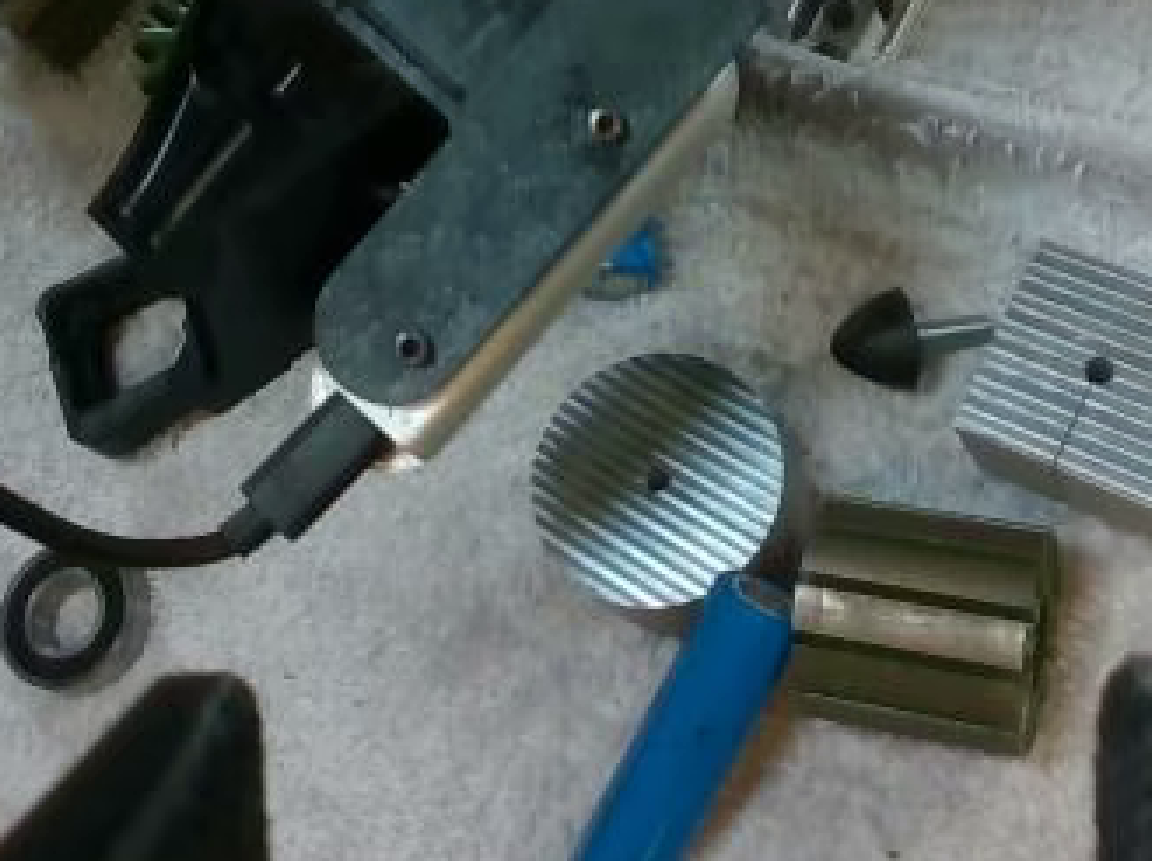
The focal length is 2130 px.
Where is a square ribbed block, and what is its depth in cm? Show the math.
Position in the image: (1108, 383)
Edges: (1061, 500), (1150, 279)
Span in the image = sqrt((1150 - 1061)^2 + (500 - 279)^2) = 238 px
True span: about 4.2 cm
Distance = focal length * true span / span in the image = 2130 * 4.2 / 238 = 37.6 cm
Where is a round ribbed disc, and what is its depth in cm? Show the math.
Position in the image: (656, 488)
Edges: (568, 572), (752, 389)
Span in the image = sqrt((752 - 568)^2 + (572 - 389)^2) = 260 px
True span: about 4.7 cm
Distance = focal length * true span / span in the image = 2130 * 4.7 / 260 = 38.5 cm
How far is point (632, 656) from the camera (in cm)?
40.9
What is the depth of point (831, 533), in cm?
37.1
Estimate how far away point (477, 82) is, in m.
0.301
